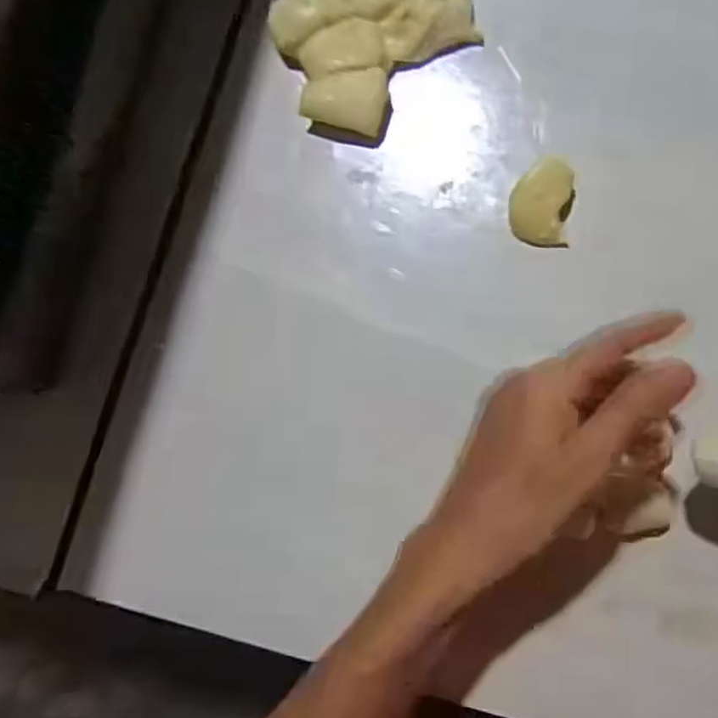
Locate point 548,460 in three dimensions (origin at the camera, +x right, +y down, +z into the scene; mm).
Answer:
(82, 44, 275)

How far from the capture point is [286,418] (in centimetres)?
53.4

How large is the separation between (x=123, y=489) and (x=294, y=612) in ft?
0.573

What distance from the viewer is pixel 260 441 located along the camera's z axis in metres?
0.523

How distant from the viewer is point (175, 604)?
0.488 meters

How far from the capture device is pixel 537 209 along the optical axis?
0.371 meters

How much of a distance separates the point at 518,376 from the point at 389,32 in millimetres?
231

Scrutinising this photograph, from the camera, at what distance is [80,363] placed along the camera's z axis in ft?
1.476

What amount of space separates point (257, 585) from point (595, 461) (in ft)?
1.094

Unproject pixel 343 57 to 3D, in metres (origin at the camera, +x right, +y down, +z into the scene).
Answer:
(-0.002, -0.172, 0.408)

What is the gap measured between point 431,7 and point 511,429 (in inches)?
10.21

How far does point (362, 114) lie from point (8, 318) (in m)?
0.217

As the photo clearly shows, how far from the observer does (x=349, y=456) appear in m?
0.566

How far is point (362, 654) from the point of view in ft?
0.992

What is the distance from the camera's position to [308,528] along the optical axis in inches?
21.71

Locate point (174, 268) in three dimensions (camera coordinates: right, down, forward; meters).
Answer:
(-0.101, -0.053, 0.451)

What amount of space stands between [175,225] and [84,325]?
0.078m

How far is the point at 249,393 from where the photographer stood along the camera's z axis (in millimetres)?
511
